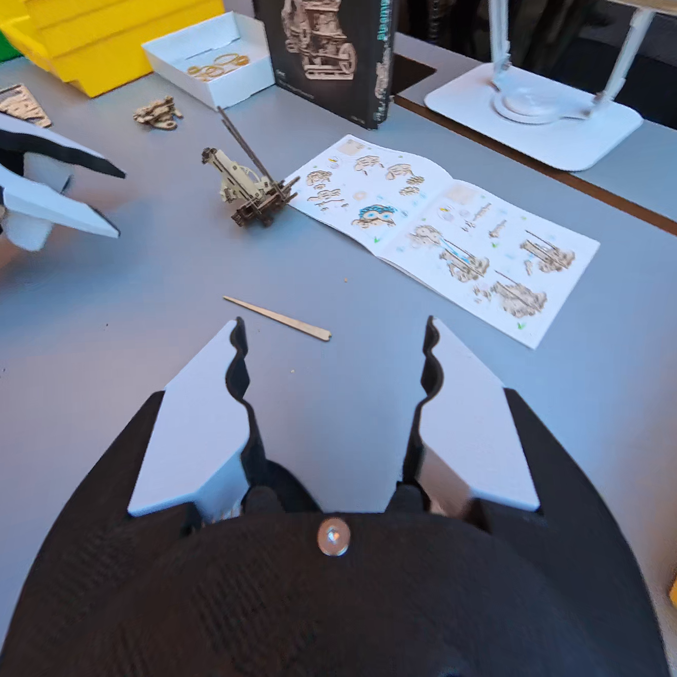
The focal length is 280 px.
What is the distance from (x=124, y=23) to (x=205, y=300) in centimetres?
48.1

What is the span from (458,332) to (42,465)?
0.319 m

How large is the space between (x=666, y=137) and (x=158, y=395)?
56.1cm

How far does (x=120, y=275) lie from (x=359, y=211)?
24.1 cm

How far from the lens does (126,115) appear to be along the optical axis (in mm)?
406

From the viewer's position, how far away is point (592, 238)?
10.54 inches

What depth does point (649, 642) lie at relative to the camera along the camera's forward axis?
0.042m

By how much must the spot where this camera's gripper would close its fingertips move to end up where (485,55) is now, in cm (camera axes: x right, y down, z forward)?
(96.4, -184.3, 171.2)

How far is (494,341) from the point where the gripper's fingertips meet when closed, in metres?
0.145

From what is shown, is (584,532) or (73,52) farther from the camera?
(73,52)

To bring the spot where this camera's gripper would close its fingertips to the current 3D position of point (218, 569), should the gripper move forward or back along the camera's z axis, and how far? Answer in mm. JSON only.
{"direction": "back", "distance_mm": 107}

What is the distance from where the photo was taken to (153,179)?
1.106 ft

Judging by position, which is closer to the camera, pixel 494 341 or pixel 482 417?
pixel 482 417

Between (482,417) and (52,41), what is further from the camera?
(52,41)

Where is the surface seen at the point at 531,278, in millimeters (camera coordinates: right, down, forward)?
(170, -53, 250)

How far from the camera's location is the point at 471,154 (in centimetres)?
33.3

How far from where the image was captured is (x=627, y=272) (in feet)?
0.816

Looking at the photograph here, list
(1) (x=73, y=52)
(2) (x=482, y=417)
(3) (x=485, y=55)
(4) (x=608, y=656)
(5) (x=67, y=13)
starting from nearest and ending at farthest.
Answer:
(4) (x=608, y=656) → (2) (x=482, y=417) → (5) (x=67, y=13) → (1) (x=73, y=52) → (3) (x=485, y=55)

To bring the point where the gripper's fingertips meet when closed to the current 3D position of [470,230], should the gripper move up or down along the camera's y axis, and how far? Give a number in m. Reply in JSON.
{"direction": "up", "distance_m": 0.092}

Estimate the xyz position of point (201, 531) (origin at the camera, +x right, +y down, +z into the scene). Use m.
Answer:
(-0.024, 0.034, 0.051)

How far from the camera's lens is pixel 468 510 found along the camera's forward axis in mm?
62

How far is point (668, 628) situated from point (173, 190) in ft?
1.688

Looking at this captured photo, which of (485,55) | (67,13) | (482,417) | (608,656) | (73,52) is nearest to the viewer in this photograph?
(608,656)

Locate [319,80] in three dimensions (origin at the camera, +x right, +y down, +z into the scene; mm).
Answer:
(-25, -332, 365)

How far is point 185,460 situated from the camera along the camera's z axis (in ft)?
0.219

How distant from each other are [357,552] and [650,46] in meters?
1.426

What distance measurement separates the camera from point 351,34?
0.298 meters
